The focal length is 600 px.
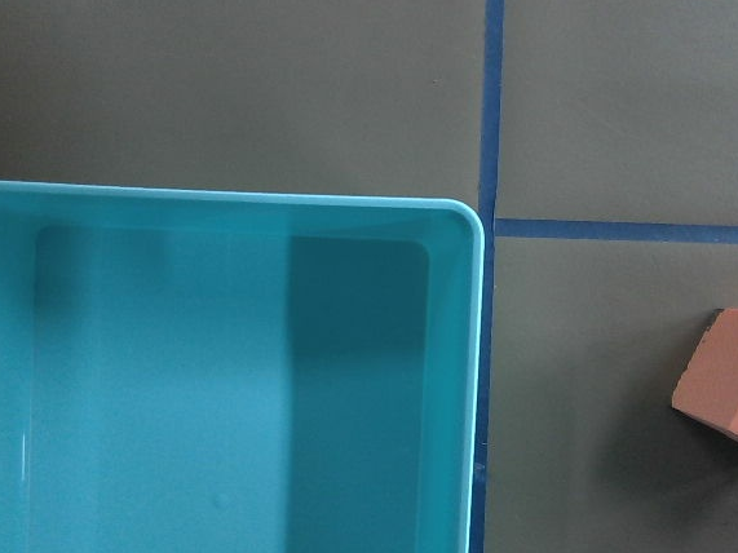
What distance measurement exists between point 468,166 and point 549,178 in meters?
0.046

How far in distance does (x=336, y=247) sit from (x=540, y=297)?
11.7 centimetres

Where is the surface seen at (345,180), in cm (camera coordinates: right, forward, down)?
(-1.3, 33.6, -5.4)

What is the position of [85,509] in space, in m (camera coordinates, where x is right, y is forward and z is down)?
(-0.160, 0.335, 0.132)

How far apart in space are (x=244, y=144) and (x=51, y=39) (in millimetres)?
124

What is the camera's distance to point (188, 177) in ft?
1.103

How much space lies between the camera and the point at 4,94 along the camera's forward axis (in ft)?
1.104

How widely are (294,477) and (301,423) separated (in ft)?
0.102

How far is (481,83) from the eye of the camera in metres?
0.335

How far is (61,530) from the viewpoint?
336 millimetres

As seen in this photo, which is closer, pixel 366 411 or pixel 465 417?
pixel 465 417

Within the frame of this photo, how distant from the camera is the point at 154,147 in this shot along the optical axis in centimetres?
33.6

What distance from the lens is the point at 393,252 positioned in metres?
0.334

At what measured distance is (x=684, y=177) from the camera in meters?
0.335

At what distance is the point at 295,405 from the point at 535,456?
0.138 meters

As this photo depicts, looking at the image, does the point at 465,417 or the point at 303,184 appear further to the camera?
the point at 303,184

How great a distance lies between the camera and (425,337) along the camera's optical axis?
334 mm

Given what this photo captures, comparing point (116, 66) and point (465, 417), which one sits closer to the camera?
point (465, 417)

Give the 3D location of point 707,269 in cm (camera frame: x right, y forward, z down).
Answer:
(18.7, 33.5, -0.4)

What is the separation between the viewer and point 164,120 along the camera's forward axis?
0.336m

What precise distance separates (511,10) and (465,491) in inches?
10.02
